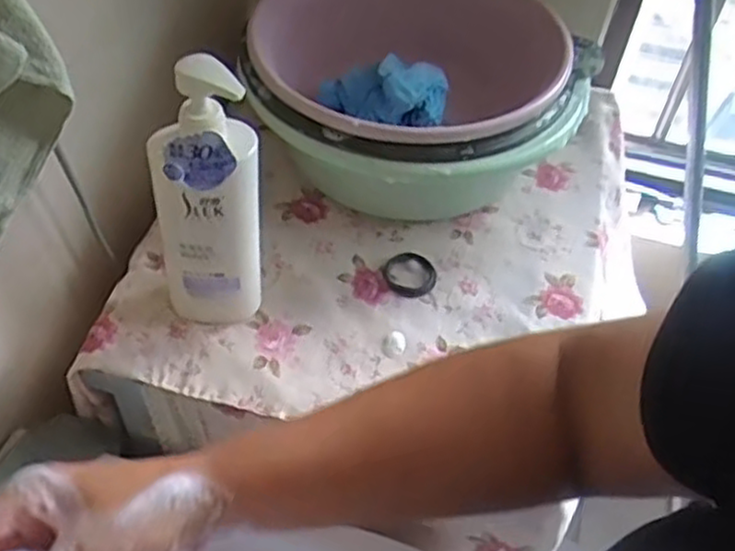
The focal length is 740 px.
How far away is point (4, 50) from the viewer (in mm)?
400

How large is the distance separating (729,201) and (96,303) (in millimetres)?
998

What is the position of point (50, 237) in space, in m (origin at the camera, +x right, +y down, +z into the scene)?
(-0.312, -0.038, 0.727)

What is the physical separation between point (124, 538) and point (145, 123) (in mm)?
877

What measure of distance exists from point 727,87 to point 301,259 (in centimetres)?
100.5

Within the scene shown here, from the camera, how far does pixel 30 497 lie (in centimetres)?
35.4

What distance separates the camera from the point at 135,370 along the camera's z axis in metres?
0.676

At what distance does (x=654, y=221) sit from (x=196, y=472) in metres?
1.063

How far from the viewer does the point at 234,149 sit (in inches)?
22.49

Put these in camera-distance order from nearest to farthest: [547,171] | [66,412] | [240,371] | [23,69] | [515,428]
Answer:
[515,428], [23,69], [240,371], [66,412], [547,171]

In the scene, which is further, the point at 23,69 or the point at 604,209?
the point at 604,209

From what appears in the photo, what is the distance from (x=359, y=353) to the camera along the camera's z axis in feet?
2.334

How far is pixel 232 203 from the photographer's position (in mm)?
614

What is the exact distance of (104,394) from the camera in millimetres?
709

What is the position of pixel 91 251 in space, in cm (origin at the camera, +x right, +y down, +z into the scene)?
(-29.3, -2.6, 78.5)

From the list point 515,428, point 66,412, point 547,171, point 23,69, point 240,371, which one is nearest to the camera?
point 515,428

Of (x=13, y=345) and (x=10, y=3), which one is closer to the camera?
(x=10, y=3)

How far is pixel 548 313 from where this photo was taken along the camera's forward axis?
0.752 metres

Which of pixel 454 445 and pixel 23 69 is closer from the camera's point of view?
pixel 454 445

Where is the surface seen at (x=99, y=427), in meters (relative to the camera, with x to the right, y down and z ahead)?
(-0.273, 0.155, 0.753)

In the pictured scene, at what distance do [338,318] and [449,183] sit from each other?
0.564 feet

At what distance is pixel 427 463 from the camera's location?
1.229 feet

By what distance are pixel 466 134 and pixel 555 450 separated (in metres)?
0.411
